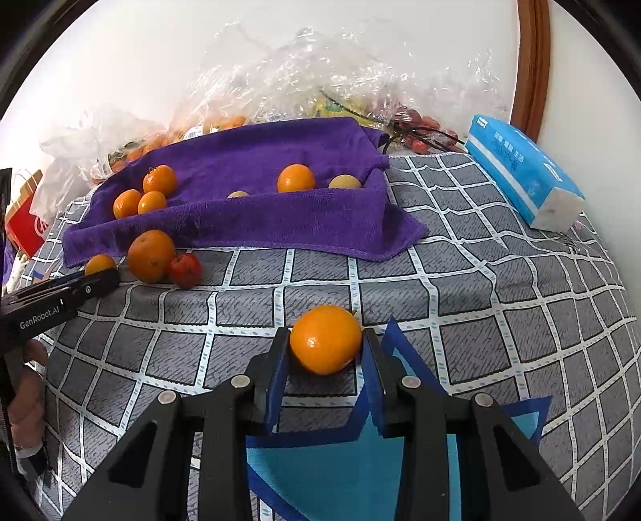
The spot at (321, 85) — depth?
(A) 651 millimetres (B) 135 millimetres (C) 62 millimetres (D) 296 millimetres
Answer: D
Need the farther of the spot at (149, 437) and the spot at (320, 160) from the camera.
(A) the spot at (320, 160) (B) the spot at (149, 437)
Answer: A
What's the depth of the spot at (221, 375) in this frame?
(A) 408 millimetres (B) 774 millimetres (C) 215 millimetres (D) 114 millimetres
Answer: D
The spot at (397, 178) and the spot at (274, 152): which of them is farther from the lens?
(A) the spot at (397, 178) (B) the spot at (274, 152)
Answer: B
what is distance between the spot at (131, 357) and the spot at (274, 152)
(A) 2065 millimetres (B) 277 millimetres (C) 1058 millimetres (D) 542 millimetres
Answer: B
Tell me the distance from the camera to the spot at (131, 357).
(A) 116 millimetres (B) 53 millimetres (C) 25 millimetres
Answer: A
